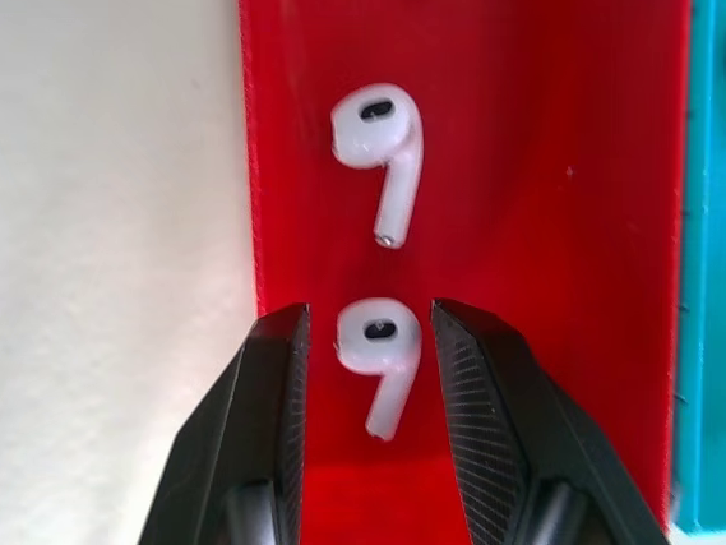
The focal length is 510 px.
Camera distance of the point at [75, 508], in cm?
12.3 cm
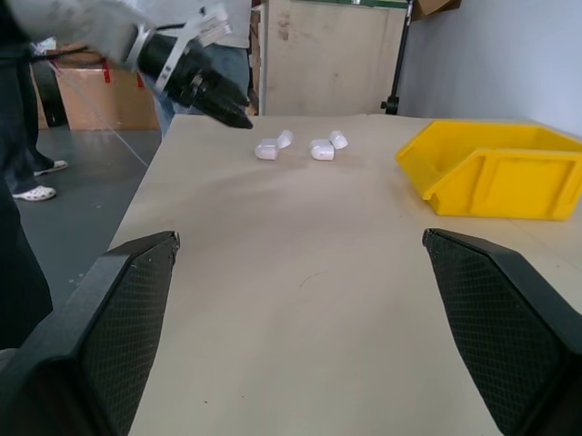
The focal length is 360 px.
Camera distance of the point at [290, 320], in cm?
24.5 cm
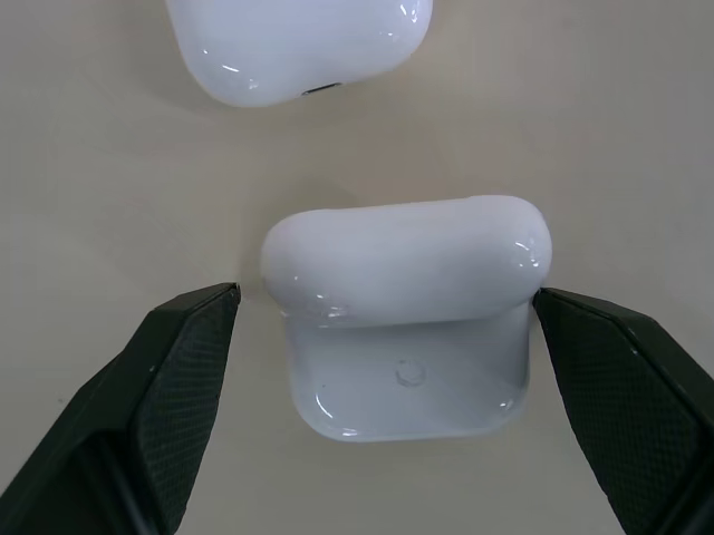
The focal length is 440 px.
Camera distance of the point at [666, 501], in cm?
6.0 cm
